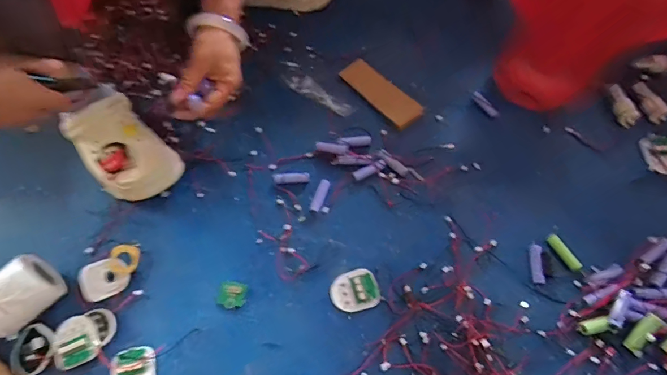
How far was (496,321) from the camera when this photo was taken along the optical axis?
50.8 centimetres

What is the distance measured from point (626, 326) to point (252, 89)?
61.1 cm

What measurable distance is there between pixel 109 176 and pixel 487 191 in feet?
1.75

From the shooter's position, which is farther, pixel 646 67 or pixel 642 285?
pixel 646 67

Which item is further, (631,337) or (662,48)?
(662,48)

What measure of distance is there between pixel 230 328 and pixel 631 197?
601 mm

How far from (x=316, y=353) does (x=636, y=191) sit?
0.52 m

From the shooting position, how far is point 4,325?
486 mm

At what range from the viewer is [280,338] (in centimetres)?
52.3

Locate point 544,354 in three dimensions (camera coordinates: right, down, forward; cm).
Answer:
(25.2, 20.1, 49.2)

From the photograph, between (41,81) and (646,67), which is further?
(646,67)

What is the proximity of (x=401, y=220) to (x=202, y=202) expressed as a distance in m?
0.29

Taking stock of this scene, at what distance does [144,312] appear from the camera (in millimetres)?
535

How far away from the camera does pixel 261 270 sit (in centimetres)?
55.7

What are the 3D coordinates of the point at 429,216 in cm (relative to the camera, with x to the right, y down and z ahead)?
(13.4, 4.0, 57.0)

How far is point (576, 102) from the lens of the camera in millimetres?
641

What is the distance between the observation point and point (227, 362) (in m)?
0.51

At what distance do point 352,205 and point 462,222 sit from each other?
0.15m

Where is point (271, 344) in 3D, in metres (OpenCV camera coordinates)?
(-0.078, 0.198, 0.521)

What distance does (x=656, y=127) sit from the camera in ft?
2.02

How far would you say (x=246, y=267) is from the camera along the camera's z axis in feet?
1.84
